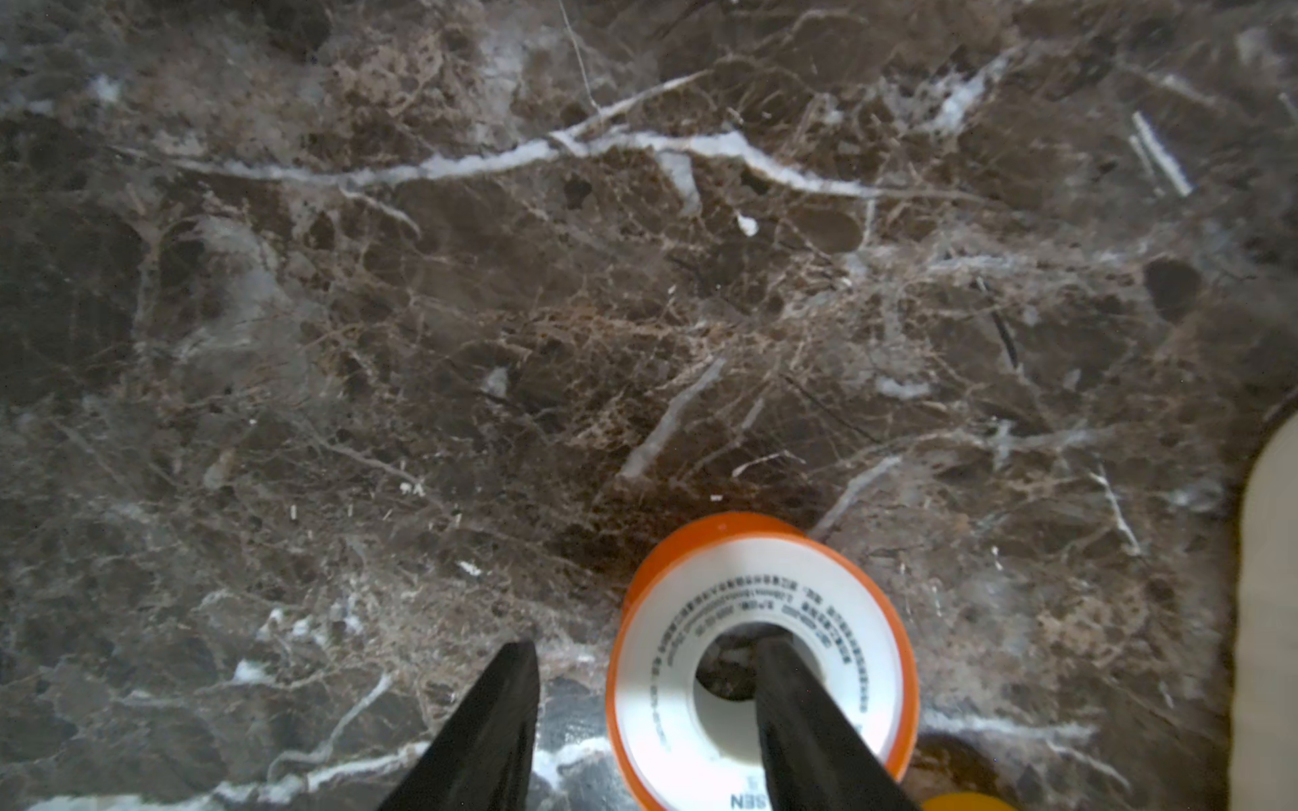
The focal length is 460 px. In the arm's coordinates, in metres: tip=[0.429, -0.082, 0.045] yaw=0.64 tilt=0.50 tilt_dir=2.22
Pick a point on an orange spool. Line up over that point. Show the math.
Orange spool: at (761, 604)
Spot straight below the gripper: (644, 637)
Offset right in the picture ≈ 0.027 m
Offset up in the picture ≈ 0.007 m
Picture right, in the arm's axes = (cos(yaw), sin(yaw)) = (cos(0.64), sin(0.64)) = (0.802, 0.597)
Picture up, in the arm's axes = (-sin(yaw), cos(yaw)) = (-0.597, 0.802)
Move = offset right × picture right + offset up × picture up = 0.027 × (0.802, 0.597) + 0.007 × (-0.597, 0.802) = (0.017, 0.022) m
Target = tip + move = (0.429, -0.082) + (0.017, 0.022) = (0.446, -0.060) m
Length of the move = √(0.017² + 0.022²) = 0.028 m
Already lined up (within 0.02 m)? 0.028 ≥ 0.02, so no
